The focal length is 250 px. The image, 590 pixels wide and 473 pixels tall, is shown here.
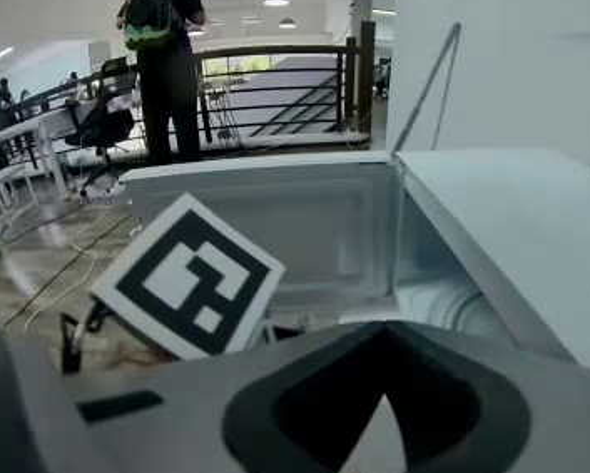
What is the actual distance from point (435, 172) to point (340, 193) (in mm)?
112

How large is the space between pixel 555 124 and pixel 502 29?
289mm

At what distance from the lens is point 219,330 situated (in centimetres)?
10.9

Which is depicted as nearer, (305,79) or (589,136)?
(589,136)

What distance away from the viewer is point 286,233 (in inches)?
13.31

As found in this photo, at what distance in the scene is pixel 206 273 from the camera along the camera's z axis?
118mm

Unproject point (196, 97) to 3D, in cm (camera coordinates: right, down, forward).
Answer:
(-78.4, -96.9, 176.9)

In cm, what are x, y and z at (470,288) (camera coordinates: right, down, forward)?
(25.5, 9.0, 32.2)

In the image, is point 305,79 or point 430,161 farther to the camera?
point 305,79

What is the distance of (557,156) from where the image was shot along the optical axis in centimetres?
21.4

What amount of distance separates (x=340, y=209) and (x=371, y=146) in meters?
2.535

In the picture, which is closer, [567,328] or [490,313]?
[567,328]

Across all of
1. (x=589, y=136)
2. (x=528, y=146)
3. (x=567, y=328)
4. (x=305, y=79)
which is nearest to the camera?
(x=567, y=328)

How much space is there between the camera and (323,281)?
0.388 m

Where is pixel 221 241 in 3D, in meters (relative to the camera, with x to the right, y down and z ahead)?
(-0.035, 0.003, 0.128)

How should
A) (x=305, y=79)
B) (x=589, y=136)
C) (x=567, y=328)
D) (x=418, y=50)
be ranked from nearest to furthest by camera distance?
(x=567, y=328) → (x=589, y=136) → (x=418, y=50) → (x=305, y=79)

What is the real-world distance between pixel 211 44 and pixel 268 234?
7.511 metres

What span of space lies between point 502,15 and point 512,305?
2.165 ft

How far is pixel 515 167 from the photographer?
0.665 feet

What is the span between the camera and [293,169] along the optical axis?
27.8 cm

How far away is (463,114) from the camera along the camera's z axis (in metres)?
0.558

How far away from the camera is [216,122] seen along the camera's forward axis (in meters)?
2.547

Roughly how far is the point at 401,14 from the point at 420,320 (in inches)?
52.86
